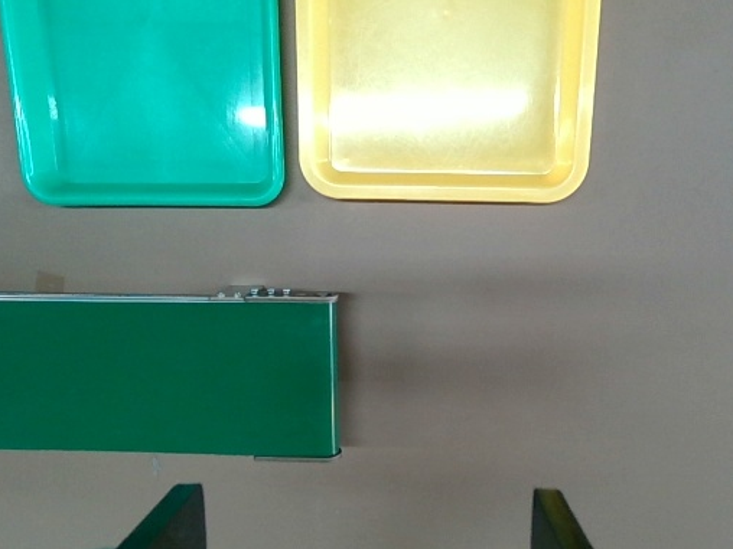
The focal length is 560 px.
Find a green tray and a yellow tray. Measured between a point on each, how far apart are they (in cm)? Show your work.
Green tray: pixel (147, 75), depth ≈ 52.9 cm
Yellow tray: pixel (443, 75), depth ≈ 52.2 cm
Gap across the image ≈ 28.2 cm
Depth gap = 52.9 − 52.2 = 0.7 cm
Distance = √(gap across the image² + depth gap²) = √(28.2² + 0.7²) = 28.2 cm
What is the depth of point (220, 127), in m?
0.537
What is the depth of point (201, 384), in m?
0.517
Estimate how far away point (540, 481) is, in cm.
60.3
